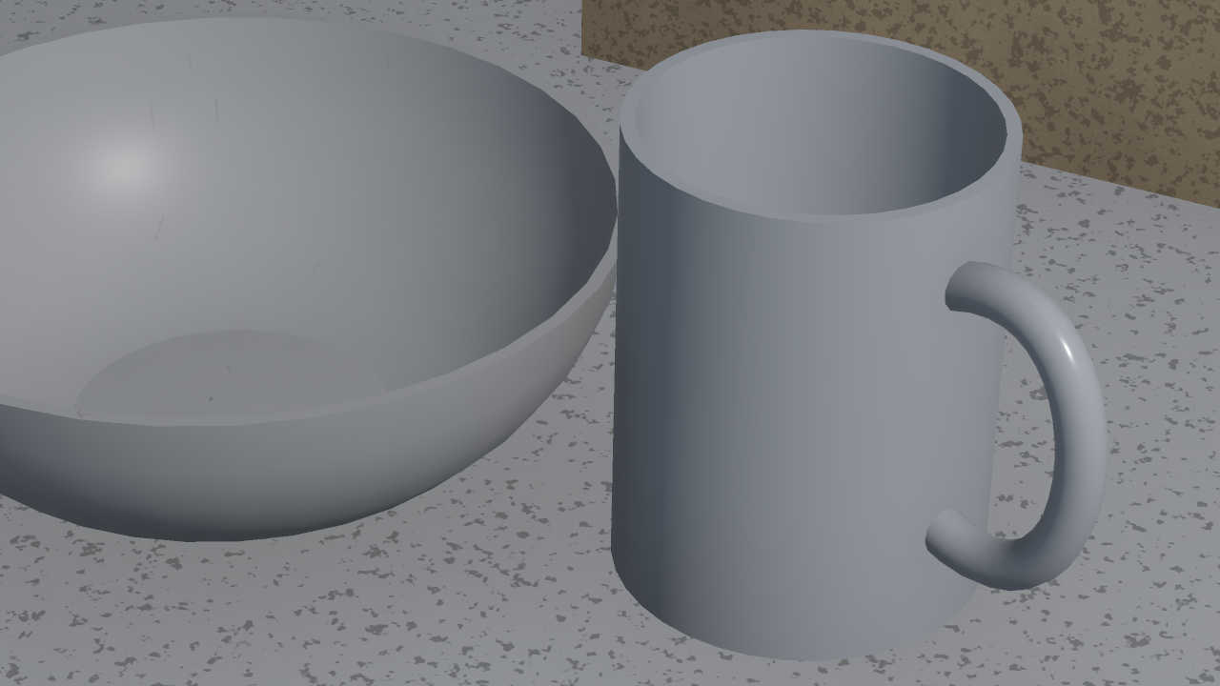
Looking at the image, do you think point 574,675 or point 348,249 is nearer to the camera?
point 574,675

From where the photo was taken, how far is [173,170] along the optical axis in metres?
0.798

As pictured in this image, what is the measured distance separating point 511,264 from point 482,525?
0.234 feet

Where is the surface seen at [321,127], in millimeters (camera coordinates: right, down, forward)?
(-67, -50, 800)

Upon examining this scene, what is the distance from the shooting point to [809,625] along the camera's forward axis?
684 mm

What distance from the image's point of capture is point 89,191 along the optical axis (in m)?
0.791

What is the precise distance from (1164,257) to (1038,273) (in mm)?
32

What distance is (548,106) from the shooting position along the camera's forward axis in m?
0.766

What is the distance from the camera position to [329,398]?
75.9 cm

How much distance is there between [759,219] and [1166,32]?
223 millimetres

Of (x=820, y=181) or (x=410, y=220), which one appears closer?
(x=820, y=181)

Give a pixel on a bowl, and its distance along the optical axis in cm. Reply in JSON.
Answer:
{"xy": [281, 268], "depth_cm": 79.4}

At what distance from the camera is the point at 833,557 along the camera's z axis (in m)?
0.676

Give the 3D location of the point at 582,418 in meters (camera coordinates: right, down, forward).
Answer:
(-0.006, 0.017, 0.761)

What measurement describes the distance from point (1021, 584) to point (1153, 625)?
0.047 m

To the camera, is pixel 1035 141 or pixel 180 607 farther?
pixel 1035 141

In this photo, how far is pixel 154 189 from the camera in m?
0.797

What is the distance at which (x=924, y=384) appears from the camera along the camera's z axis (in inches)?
26.01
